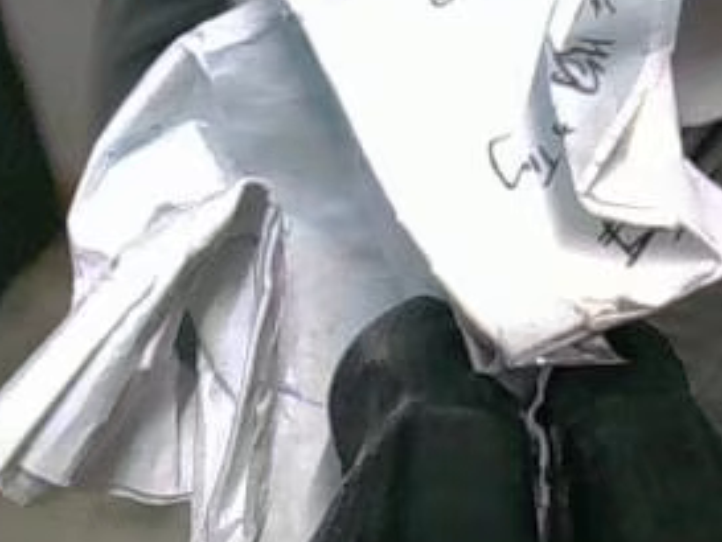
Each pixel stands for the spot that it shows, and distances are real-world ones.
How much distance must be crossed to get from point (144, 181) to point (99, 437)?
1.17 inches

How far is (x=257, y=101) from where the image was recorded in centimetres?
11.6

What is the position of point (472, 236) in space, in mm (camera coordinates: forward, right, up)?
(88, 9, 3)

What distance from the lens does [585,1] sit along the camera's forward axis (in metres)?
0.10

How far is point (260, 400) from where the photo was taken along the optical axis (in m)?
0.11

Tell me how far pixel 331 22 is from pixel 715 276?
42 mm

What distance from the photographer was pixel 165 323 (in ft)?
0.38

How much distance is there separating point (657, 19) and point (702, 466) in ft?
0.13

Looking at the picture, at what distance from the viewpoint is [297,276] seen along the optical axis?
113 mm

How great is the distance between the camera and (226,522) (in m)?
0.11

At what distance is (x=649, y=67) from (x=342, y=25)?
0.03m

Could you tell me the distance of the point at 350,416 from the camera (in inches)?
3.42

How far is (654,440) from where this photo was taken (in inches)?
2.79

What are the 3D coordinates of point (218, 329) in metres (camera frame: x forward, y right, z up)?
(0.115, -0.015, -0.006)

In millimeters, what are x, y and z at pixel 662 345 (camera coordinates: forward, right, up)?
(84, 24, -6)

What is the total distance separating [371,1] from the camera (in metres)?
0.10

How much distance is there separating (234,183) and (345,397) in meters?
0.04

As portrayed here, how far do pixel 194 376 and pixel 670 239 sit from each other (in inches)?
2.14
